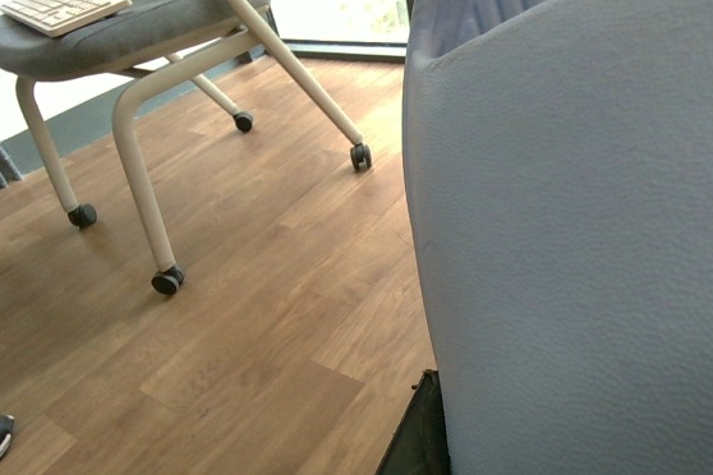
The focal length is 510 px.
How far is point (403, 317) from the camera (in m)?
0.828
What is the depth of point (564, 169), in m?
0.062
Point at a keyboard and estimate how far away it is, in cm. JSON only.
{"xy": [58, 9], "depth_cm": 79.4}
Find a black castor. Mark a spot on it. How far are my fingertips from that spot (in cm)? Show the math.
Where the fingertips would meet: at (450, 386), depth ≈ 10.2 cm
Black castor: at (166, 281), depth ≈ 95.0 cm
Ahead = object depth - fingertip depth = 95.0 - 10.2 = 84.8 cm
Right of the fingertips ≈ -45.6 cm
Down from the fingertips ≈ -1.7 cm
Distance = sqrt(ahead^2 + right^2 + down^2) = sqrt(84.8^2 + (-45.6)^2 + (-1.7)^2) = 96.3 cm
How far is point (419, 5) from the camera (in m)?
0.081
